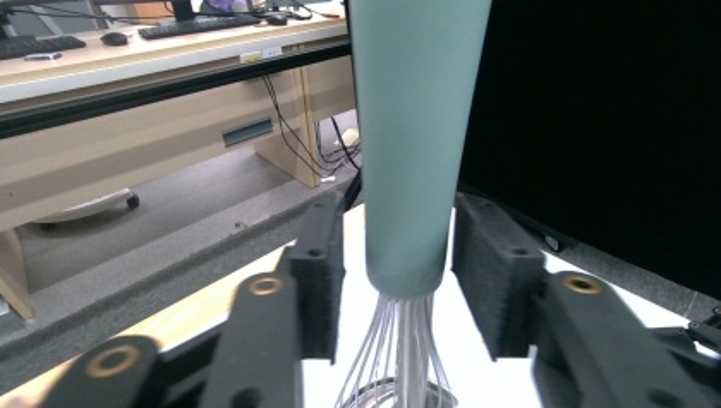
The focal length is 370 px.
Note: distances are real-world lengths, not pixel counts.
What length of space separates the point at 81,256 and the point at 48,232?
0.955 feet

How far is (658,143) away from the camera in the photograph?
23.58 inches

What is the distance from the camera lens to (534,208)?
2.629ft

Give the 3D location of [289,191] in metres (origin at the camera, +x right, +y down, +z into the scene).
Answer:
(-0.328, -0.059, 1.724)

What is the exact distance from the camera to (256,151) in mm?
2015

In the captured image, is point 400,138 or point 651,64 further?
point 651,64

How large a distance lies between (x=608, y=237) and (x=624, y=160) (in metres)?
0.16

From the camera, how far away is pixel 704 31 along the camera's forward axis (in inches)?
20.20

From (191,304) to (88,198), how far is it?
97.5 cm

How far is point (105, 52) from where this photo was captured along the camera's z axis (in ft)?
3.66

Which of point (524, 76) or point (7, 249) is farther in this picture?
point (7, 249)

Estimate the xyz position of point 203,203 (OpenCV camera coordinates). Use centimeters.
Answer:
(-70.6, -0.4, 167.3)

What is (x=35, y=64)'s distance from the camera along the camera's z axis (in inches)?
39.85

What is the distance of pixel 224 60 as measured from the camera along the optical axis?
1.21 metres

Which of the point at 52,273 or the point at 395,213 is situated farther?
the point at 52,273

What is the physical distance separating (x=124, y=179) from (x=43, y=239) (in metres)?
0.65

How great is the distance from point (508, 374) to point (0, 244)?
64.48 inches

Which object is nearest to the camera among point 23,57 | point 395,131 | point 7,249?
point 395,131

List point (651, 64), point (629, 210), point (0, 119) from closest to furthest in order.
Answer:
point (651, 64) < point (629, 210) < point (0, 119)

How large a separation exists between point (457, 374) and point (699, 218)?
53.7 cm

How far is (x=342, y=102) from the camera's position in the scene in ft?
5.29

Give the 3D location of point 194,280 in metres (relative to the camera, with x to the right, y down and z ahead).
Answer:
(-0.576, 0.266, 1.293)

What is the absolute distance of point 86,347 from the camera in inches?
43.17
